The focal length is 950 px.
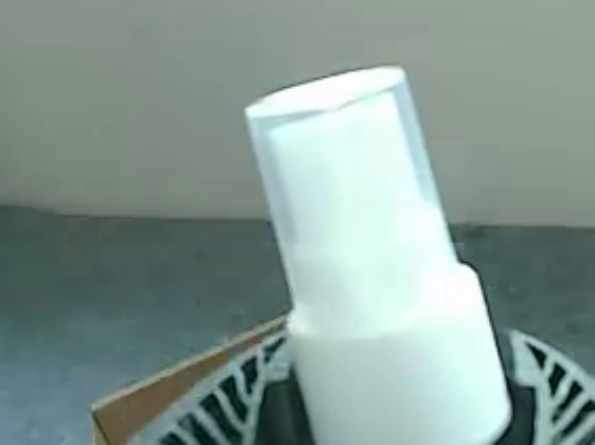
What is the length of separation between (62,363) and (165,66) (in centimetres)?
20.4

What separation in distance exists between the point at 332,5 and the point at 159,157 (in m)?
0.208

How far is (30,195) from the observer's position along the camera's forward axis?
81.4cm

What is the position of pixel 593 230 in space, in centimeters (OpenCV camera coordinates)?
(17.5, 0.6, 54.9)

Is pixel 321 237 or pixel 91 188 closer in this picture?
pixel 321 237

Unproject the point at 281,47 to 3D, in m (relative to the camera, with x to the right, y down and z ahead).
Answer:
(-0.010, -0.110, 0.596)

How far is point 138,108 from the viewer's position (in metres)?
0.693

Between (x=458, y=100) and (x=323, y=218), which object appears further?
(x=458, y=100)

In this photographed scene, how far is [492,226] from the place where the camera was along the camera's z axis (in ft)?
1.928

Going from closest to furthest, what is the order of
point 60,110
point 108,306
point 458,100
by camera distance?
point 458,100, point 108,306, point 60,110

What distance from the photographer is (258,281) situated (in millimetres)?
621

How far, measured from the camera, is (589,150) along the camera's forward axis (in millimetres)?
526

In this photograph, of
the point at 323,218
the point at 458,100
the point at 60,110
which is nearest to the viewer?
the point at 323,218

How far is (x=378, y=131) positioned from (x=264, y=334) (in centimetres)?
40.1

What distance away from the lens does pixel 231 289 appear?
24.48 inches

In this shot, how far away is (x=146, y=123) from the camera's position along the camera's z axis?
697mm

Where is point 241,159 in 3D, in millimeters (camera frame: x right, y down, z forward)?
(-39, -44, 669)

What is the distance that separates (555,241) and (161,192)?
31.3 cm

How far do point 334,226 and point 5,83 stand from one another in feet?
2.257

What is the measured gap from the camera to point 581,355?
466 millimetres

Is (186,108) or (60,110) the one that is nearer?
(186,108)

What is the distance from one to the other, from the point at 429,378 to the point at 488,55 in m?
0.440

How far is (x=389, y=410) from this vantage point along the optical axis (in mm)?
110
